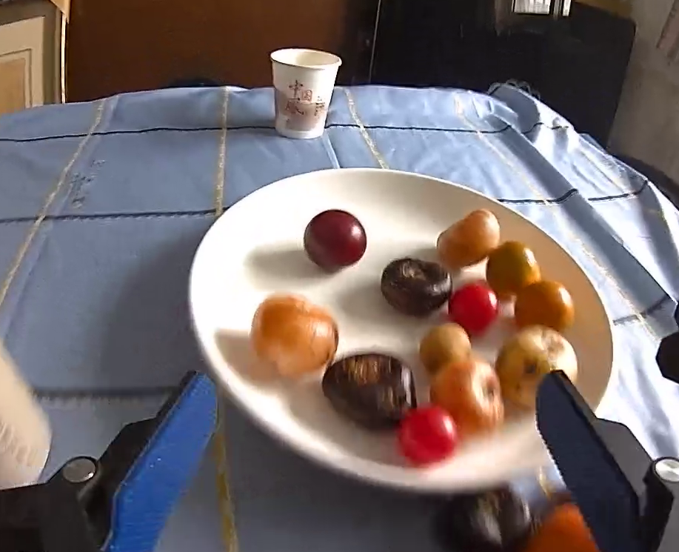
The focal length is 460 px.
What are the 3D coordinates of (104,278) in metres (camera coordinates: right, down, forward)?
(-0.160, 0.003, 0.279)

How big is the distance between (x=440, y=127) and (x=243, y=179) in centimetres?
27.7

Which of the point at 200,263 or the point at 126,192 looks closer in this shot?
the point at 200,263

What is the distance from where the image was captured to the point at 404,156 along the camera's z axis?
1.513 feet

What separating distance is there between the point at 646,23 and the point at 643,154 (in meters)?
0.51

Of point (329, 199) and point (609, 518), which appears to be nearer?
point (609, 518)

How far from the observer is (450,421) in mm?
190

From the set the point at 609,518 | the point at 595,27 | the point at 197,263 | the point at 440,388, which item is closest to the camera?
the point at 609,518

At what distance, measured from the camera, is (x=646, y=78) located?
1267 millimetres

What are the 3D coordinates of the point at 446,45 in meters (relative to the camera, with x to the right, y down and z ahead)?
(0.294, -0.651, 1.147)

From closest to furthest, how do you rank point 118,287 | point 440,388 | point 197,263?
point 440,388
point 197,263
point 118,287

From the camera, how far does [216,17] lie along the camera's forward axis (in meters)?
1.05

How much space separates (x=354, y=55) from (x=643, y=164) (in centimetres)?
108.8

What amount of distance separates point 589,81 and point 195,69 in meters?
1.27

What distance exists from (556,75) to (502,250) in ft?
4.31

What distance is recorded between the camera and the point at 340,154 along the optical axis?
1.479ft

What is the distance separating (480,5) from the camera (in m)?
1.09

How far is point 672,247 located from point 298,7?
43.28 inches

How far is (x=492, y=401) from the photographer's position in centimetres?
20.1

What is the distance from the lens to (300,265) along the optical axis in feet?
0.98

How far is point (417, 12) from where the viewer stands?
107.8 centimetres

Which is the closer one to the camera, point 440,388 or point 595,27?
point 440,388

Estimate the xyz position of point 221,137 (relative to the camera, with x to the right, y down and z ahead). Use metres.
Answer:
(-0.126, -0.143, 0.451)
